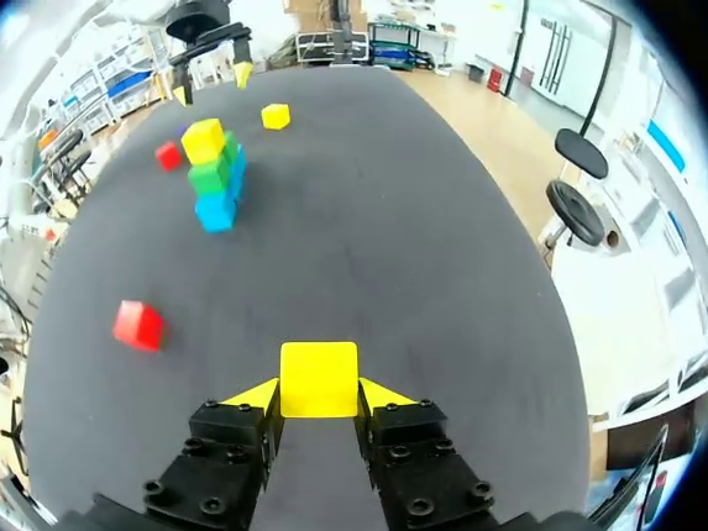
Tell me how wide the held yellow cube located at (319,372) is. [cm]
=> 3.2 cm wide.
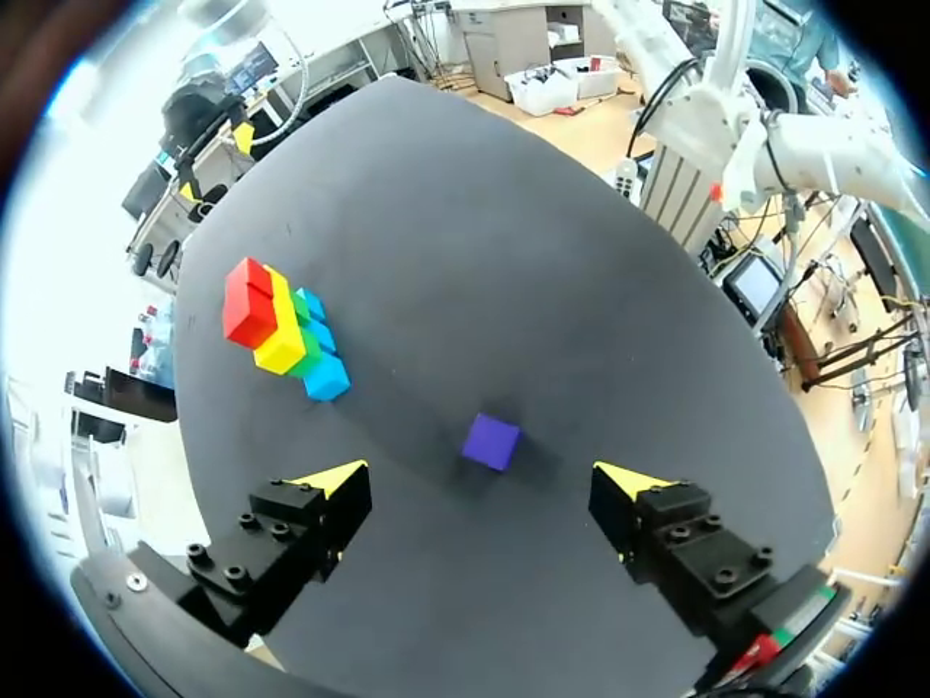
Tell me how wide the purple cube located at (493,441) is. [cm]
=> 3.1 cm wide.
